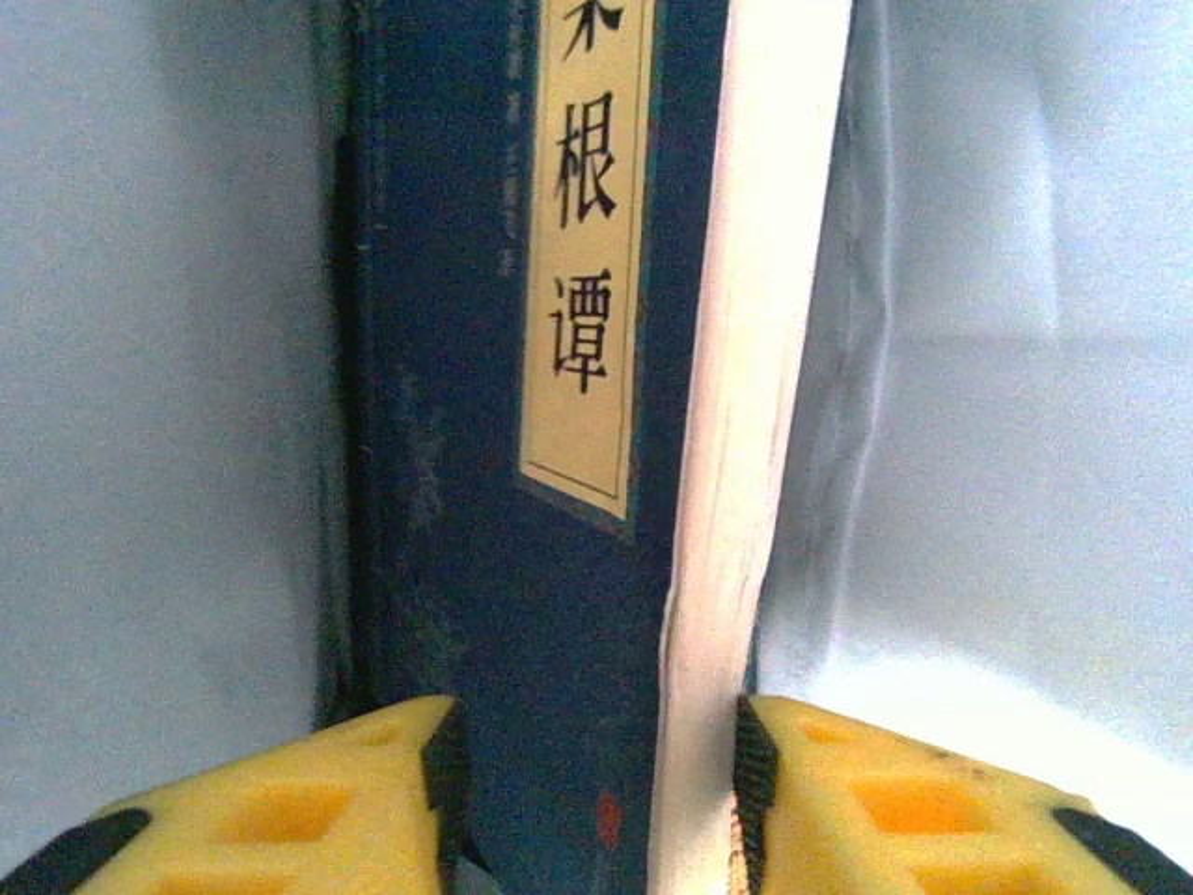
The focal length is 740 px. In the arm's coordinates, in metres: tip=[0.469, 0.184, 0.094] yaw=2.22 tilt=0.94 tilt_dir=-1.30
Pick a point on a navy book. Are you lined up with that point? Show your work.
Navy book: pixel (485, 560)
Where the gripper would land if it went straight down: (645, 714)
Gap right in the image ≈ -0.044 m
Gap up in the image ≈ 0.011 m
Image right, in the arm's axes = (cos(yaw), sin(yaw)) = (cos(2.22), sin(2.22)) = (-0.605, 0.797)
Image up, in the arm's axes = (-sin(yaw), cos(yaw)) = (-0.797, -0.605)
Move = gap right · image right + gap up · image up = -0.044 · (-0.605, 0.797) + 0.011 · (-0.797, -0.605) = (0.018, -0.042) m
Target = tip + move = (0.469, 0.184) + (0.018, -0.042) = (0.487, 0.142) m
Distance to move = √(0.018² + (-0.042)²) = 0.046 m
Lined up (within 0.02 m)? 0.046 ≥ 0.02, so no
